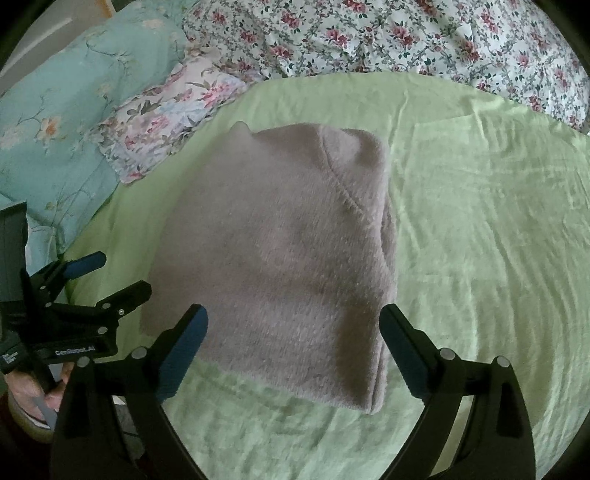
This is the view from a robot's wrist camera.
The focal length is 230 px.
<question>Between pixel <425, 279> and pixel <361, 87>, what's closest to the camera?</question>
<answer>pixel <425, 279></answer>
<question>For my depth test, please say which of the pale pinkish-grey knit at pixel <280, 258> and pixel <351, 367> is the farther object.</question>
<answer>the pale pinkish-grey knit at pixel <280, 258></answer>
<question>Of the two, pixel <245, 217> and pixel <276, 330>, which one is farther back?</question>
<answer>pixel <245, 217></answer>
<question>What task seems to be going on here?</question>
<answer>folding a piece of clothing</answer>
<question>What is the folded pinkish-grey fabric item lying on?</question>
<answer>a light green sheet</answer>
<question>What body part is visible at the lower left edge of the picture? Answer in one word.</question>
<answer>hand</answer>
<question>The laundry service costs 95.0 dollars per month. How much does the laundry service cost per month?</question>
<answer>95.0 dollars</answer>
